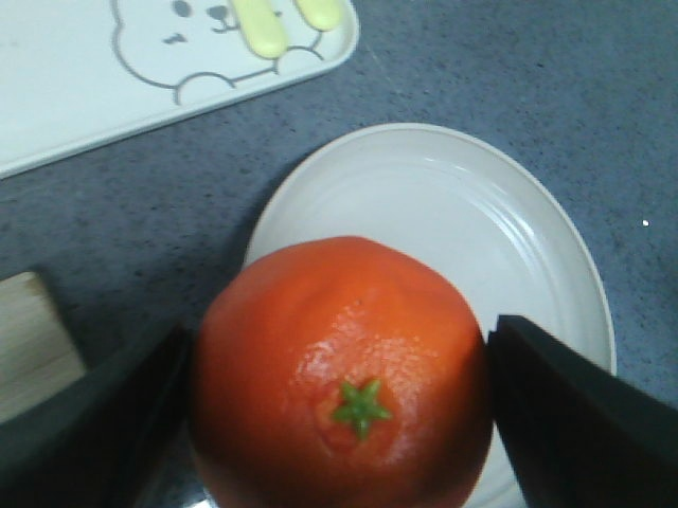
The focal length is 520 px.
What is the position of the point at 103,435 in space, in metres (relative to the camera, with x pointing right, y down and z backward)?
(-0.034, 0.030, -0.076)

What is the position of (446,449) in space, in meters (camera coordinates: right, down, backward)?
(0.019, 0.038, -0.092)

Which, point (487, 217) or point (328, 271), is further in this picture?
point (487, 217)

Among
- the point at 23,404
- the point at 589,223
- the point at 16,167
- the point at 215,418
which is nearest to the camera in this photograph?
the point at 215,418

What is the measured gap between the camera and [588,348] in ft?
0.917

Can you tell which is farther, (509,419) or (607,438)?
(509,419)

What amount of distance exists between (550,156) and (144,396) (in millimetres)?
315

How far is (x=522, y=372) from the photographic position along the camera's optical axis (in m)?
0.096

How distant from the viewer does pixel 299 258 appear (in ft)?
0.354

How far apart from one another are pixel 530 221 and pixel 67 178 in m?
0.235

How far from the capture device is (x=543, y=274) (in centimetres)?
29.6

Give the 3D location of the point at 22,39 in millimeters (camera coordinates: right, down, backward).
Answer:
(-139, -84, -230)

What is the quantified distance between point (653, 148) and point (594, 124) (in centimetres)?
5.6

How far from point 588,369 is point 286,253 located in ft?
0.201

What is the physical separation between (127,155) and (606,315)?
25.3cm

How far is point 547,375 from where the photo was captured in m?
0.087

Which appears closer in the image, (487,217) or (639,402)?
(639,402)

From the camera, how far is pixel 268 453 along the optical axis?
0.087m

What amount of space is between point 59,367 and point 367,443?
0.141m

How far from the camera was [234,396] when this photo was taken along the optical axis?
92mm

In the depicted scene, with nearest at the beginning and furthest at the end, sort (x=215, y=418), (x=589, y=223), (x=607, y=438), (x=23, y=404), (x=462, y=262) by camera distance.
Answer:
(x=607, y=438) < (x=215, y=418) < (x=23, y=404) < (x=462, y=262) < (x=589, y=223)

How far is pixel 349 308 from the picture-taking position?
3.75 inches

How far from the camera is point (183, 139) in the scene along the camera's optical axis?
24.7 cm
